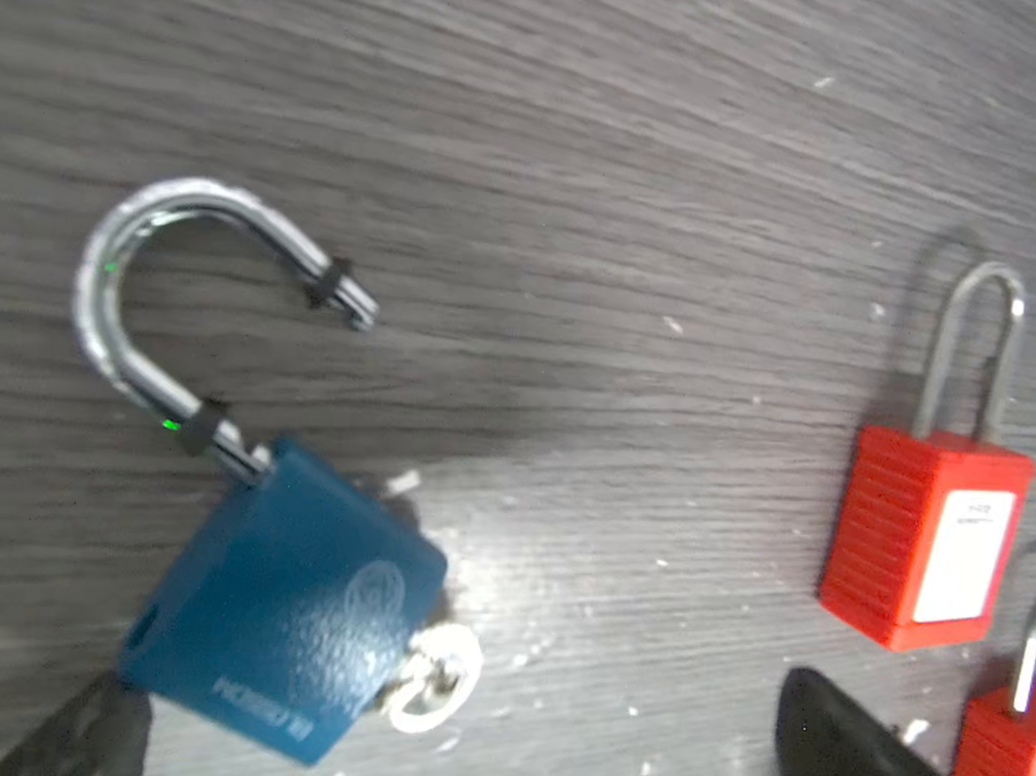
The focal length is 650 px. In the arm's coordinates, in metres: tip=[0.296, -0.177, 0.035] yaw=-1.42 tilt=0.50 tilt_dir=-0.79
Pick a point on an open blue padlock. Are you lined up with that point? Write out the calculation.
Open blue padlock: pixel (293, 600)
Where the gripper would land: (387, 615)
Offset right in the picture ~ -0.019 m
Offset up in the picture ~ 0.016 m
Picture right, in the arm's axes = (cos(yaw), sin(yaw)) = (cos(-1.42), sin(-1.42)) = (0.150, -0.989)
Picture up, in the arm's axes = (-sin(yaw), cos(yaw)) = (0.989, 0.150)
Move = offset right * picture right + offset up * picture up = -0.019 * (0.150, -0.989) + 0.016 * (0.989, 0.150) = (0.013, 0.021) m
New position = tip + move = (0.296, -0.177) + (0.013, 0.021) = (0.309, -0.156) m
Distance to move = sqrt(0.013**2 + 0.021**2) = 0.025 m
Lined up (within 0.02 m)? 0.025 >= 0.02, so no
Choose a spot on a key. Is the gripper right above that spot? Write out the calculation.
Key: pixel (434, 677)
Where the gripper would land: (387, 615)
Offset right in the picture ~ 0.008 m
Offset up in the picture ~ -0.013 m
Picture right, in the arm's axes = (cos(yaw), sin(yaw)) = (cos(-1.42), sin(-1.42)) = (0.150, -0.989)
Picture up, in the arm's axes = (-sin(yaw), cos(yaw)) = (0.989, 0.150)
Move = offset right * picture right + offset up * picture up = 0.008 * (0.150, -0.989) + (-0.013) * (0.989, 0.150) = (-0.012, -0.010) m
New position = tip + move = (0.296, -0.177) + (-0.012, -0.010) = (0.284, -0.187) m
Distance to move = sqrt((-0.012)**2 + (-0.010)**2) = 0.016 m
Lined up (within 0.02 m)? 0.016 < 0.02, so yes
